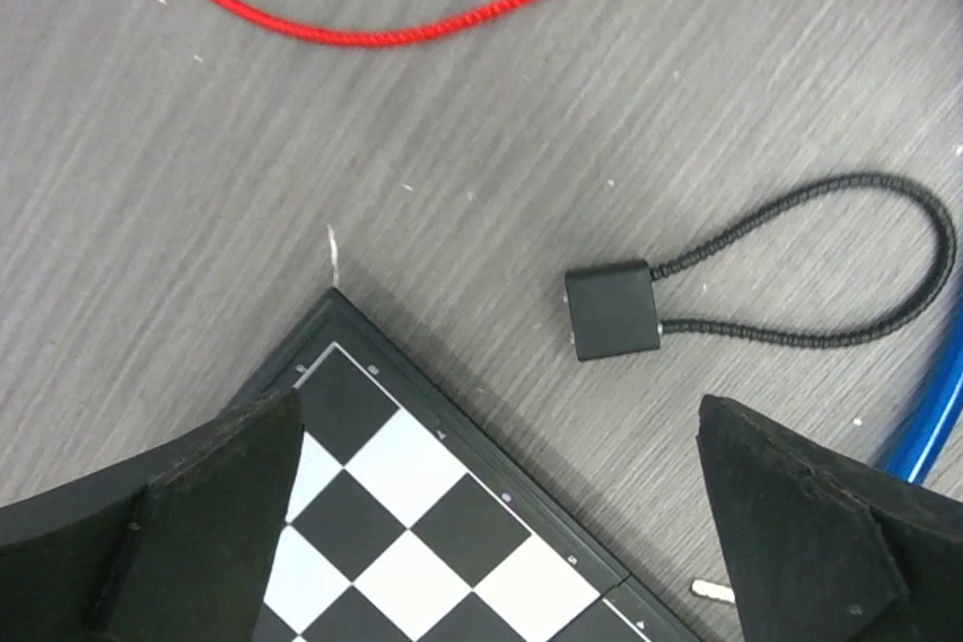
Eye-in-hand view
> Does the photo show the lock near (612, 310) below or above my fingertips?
above
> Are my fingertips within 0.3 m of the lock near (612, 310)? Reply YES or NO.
YES
